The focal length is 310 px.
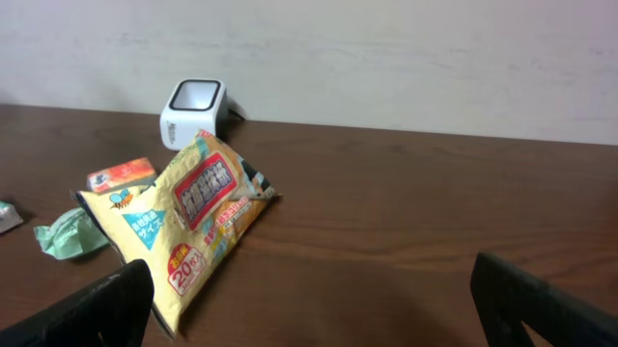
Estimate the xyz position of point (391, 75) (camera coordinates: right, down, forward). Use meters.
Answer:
(0.154, -0.174, 0.563)

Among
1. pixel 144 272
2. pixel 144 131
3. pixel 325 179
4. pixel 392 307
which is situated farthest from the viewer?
pixel 144 131

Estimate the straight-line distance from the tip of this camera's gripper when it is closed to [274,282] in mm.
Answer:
212

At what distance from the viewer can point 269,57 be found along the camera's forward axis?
22.37 inches

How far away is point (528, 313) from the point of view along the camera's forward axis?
0.072m

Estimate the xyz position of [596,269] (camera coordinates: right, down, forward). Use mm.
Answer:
(294, 99, 315)

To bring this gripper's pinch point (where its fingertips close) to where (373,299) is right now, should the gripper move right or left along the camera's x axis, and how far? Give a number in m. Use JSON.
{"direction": "right", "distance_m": 0.060}

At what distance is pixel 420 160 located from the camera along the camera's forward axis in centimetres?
50.6

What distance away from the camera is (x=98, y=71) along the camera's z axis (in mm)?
614

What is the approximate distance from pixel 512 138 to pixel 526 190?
19.8cm

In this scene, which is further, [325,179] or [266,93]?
[266,93]

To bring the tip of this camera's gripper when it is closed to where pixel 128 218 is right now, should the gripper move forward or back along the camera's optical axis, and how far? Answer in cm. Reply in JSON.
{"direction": "forward", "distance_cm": 13.5}

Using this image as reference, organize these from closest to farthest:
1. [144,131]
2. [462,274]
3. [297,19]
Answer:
[462,274] < [297,19] < [144,131]

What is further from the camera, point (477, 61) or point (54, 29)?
point (54, 29)

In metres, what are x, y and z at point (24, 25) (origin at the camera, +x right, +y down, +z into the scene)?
(-0.527, -0.275, 0.583)

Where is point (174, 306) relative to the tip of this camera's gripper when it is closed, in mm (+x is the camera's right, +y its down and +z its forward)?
(-98, 65, 137)

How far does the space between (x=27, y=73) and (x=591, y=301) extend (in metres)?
0.952

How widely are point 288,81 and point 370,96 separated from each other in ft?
0.514

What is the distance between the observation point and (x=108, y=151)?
0.505 meters

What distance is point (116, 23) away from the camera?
0.563m

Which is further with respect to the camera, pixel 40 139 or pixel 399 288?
pixel 40 139

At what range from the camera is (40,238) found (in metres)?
0.309

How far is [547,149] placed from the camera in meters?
0.554

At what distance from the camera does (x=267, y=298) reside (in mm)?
279

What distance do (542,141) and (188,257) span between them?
0.644 m

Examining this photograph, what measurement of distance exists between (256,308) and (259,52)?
1.470 feet

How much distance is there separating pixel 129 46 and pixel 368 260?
1.889 ft
